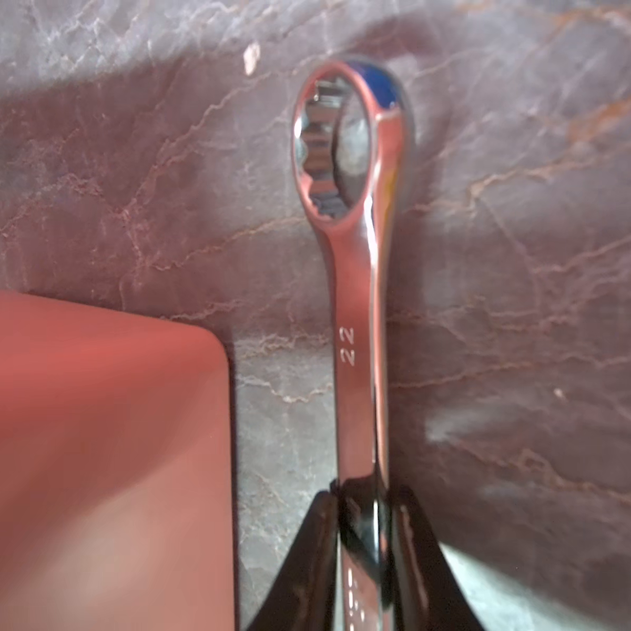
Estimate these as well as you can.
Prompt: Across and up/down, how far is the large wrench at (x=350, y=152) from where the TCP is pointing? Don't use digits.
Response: Left by zero inches and up by three inches.

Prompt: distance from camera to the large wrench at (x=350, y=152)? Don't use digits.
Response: Four inches.

